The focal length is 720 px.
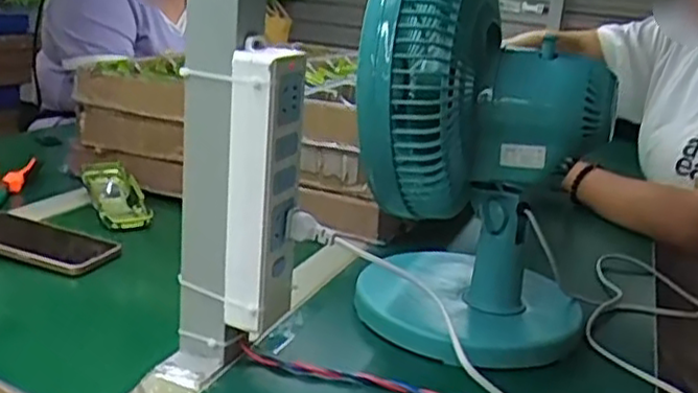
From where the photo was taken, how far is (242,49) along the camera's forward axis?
475 millimetres

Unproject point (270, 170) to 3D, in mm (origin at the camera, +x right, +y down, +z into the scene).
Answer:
(-53, -17, 487)

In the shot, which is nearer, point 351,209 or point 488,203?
point 488,203

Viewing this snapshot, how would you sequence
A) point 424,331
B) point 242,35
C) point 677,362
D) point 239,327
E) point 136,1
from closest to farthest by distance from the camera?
point 242,35
point 239,327
point 424,331
point 677,362
point 136,1

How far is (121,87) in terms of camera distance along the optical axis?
35.43 inches

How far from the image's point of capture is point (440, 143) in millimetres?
544

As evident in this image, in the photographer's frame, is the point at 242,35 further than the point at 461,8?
No

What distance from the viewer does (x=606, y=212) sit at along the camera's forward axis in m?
1.11

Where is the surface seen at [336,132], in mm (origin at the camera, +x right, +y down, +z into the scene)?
(-14, -74, 838)

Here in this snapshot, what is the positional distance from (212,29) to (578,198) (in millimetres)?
773

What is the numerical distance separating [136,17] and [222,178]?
109.9 centimetres

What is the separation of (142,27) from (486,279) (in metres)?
1.10

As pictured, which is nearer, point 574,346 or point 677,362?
point 574,346

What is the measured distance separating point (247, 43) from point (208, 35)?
2.7cm

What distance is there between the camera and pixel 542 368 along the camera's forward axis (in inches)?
22.92

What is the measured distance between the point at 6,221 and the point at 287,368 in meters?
0.42

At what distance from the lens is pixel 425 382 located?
22.86 inches

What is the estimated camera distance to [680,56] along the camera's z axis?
3.840 ft

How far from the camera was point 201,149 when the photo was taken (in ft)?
1.64

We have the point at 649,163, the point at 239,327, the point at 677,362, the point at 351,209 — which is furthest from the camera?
the point at 649,163

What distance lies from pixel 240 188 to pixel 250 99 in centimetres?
6.2

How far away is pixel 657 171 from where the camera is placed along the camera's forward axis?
126.5cm

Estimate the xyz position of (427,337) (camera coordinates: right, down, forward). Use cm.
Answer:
(6.3, 11.3, 58.2)
